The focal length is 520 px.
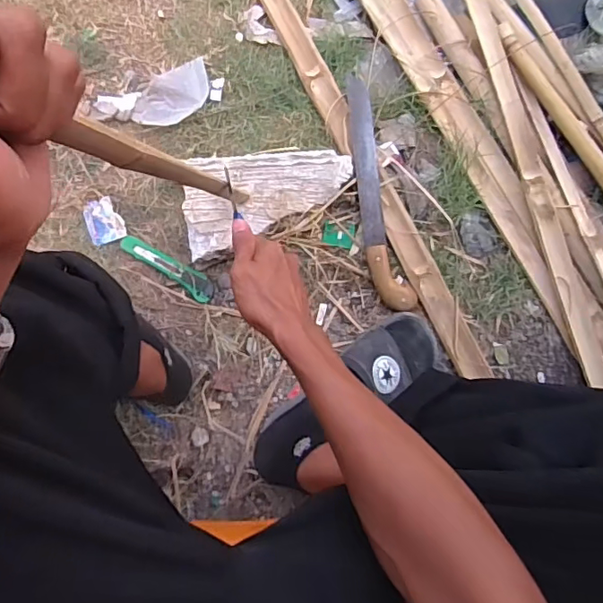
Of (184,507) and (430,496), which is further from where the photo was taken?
(184,507)

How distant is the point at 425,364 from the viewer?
68.7 centimetres

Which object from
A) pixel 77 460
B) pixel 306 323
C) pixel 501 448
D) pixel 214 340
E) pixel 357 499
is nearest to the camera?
pixel 77 460

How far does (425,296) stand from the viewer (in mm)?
707

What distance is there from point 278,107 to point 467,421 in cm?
49.1

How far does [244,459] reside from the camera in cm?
69.6

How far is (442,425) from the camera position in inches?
17.99

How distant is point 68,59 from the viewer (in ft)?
0.575

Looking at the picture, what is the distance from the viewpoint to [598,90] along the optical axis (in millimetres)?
707

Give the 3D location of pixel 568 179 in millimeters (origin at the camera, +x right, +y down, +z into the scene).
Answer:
(370, -172, 705)

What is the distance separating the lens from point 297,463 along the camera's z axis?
58.0cm

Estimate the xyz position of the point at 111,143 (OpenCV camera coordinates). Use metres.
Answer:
(-0.100, -0.084, 0.265)

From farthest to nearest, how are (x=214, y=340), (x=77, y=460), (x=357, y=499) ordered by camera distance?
(x=214, y=340)
(x=357, y=499)
(x=77, y=460)

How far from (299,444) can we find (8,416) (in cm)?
33.7

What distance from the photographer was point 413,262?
705 millimetres

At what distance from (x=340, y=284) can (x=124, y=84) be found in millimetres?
426

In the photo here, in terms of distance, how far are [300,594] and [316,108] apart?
0.576 meters

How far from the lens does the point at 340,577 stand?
37.7 centimetres

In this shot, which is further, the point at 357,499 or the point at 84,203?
the point at 84,203

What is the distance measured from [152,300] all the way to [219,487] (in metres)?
0.256

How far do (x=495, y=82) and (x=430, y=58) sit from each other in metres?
0.098

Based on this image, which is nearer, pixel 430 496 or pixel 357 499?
pixel 430 496

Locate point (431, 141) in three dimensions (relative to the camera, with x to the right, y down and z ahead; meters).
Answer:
(0.187, -0.233, 0.721)
